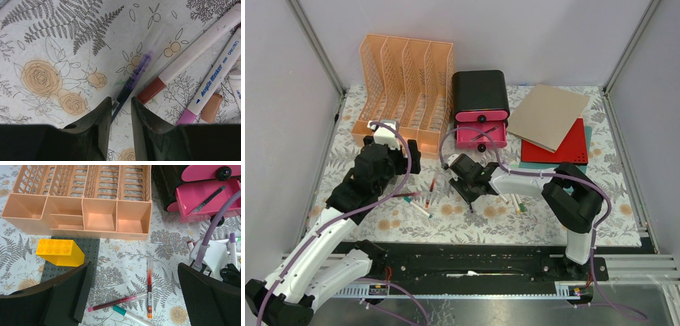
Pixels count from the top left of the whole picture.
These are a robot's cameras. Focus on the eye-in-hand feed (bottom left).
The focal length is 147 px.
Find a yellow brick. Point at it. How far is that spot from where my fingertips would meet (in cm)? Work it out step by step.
Where the fingertips would meet: at (134, 264), depth ≈ 14.9 cm
Yellow brick: at (59, 252), depth ≈ 27.2 cm
Ahead = object depth − fingertip depth = 27.2 − 14.9 = 12.3 cm
Right of the fingertips ≈ -14.1 cm
Down from the fingertips ≈ -0.5 cm
Total distance = √(ahead² + right² + down²) = √(12.3² + (-14.1)² + (-0.5)²) = 18.7 cm
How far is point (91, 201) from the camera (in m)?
0.345
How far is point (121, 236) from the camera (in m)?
0.386
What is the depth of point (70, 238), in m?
0.387
